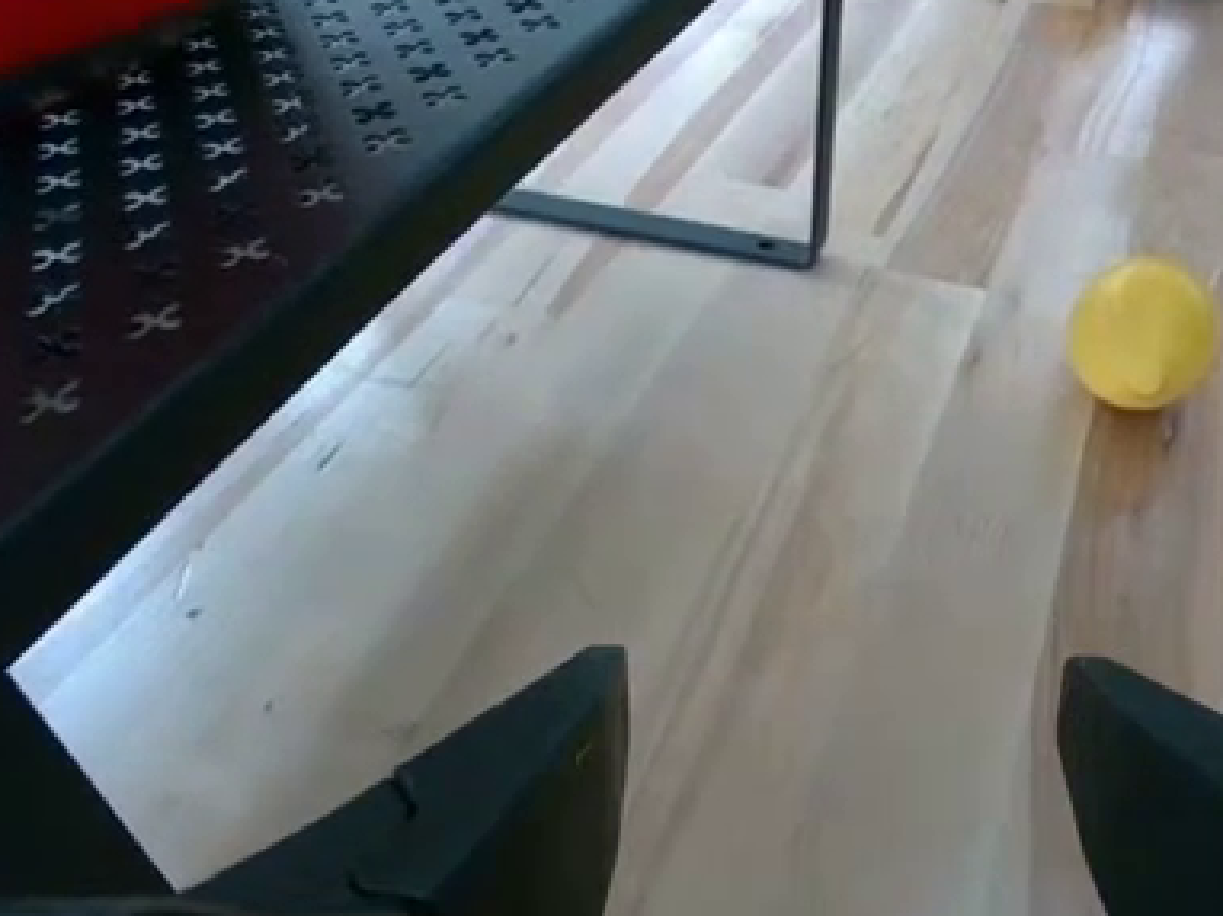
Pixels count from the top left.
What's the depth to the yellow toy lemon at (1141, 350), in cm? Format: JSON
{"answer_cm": 29.9}

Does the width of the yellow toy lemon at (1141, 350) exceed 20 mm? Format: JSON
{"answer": true}

